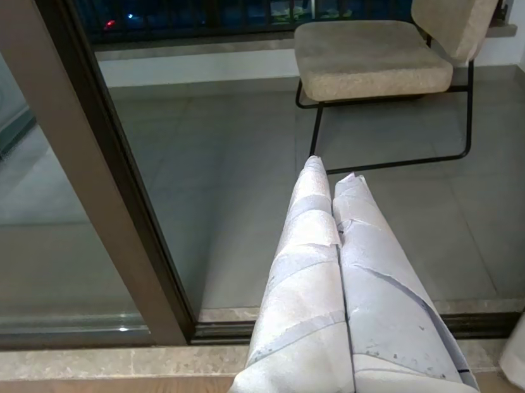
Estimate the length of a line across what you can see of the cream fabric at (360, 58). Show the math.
Physical span: about 52.0 cm
Edges: (297, 63), (435, 53)
Span in the image = sqrt((435 - 297)^2 + (63 - 53)^2) = 138 px
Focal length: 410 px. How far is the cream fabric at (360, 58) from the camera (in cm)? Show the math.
Depth = focal length * physical span / span in the image = 410 * 52.0 / 138 = 154.5 cm
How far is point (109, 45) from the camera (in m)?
2.109
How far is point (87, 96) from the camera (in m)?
0.647
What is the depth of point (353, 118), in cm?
195.5
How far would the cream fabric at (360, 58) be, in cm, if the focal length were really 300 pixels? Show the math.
Depth = focal length * physical span / span in the image = 300 * 52.0 / 138 = 113.0 cm
